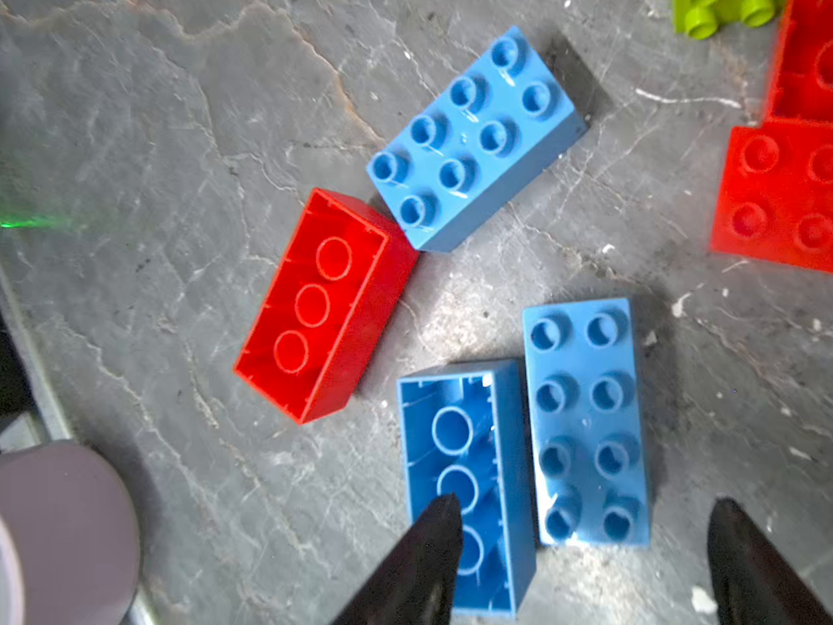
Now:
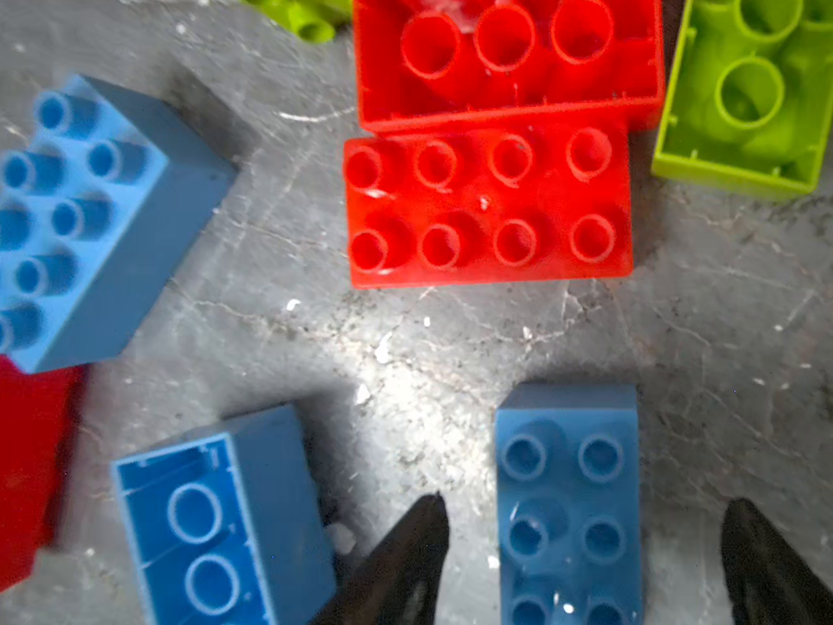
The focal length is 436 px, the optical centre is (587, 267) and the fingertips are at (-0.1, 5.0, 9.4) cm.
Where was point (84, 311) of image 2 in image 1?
[466, 211]
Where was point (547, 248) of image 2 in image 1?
out of view
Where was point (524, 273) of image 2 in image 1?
out of view
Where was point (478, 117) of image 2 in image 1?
out of view
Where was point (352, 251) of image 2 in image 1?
[732, 218]
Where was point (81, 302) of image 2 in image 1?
[471, 203]
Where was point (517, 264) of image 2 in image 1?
out of view
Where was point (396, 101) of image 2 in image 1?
[798, 104]
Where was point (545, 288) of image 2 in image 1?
out of view
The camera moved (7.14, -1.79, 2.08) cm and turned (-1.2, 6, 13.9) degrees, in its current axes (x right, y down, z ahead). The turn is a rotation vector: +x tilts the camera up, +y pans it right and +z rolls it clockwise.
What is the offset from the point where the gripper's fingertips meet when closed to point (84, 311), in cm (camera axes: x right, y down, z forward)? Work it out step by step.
Match in image 1: (466, 211)
Lens distortion: small
With the camera's turn undone = (466, 211) rotated by (1.2, -6, -13.9) degrees = (404, 237)
Disparity in x = 404 − 84 = 320 px
Pixels from centre = 404 − 587 = -183 px
Depth = (focal length × move right − pixels from centre × move ahead) / disparity = (436 × 7.14 − (-183) × 2.08) / 320 = (3113.04 − (-380.64)) / 320 = 3493.68 / 320 = 10.9 cm
Right of the camera = (x − centre x) × depth / focal length = (84 − 587) × 10.9 / 436 = -12.6 cm
Down from the camera = (y − centre y) × depth / focal length = (311 − 267) × 10.9 / 436 = 1.1 cm
From the fingertips = (right, down, depth) − fingertips = (-12.6, 1.1, 10.9) − (-0.1, 5.0, 9.4) = (-12.5, -3.9, 1.5) cm
Between the fingers? no
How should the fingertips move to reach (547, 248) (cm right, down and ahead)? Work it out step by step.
Match in image 1: out of view, so can't triangulate
Estimated depth ≈ 9.3 cm
Right of the camera = (x − centre x) × depth / focal length = (547 − 587) × 9.3 / 436 = -0.9 cm
Down from the camera = (y − centre y) × depth / focal length = (248 − 267) × 9.3 / 436 = -0.4 cm
From the fingertips = (right, down, depth) − fingertips = (-0.9, -0.4, 9.3) − (-0.1, 5.0, 9.4) = (-0.8, -5.4, -0.1) cm
Between the fingers? no
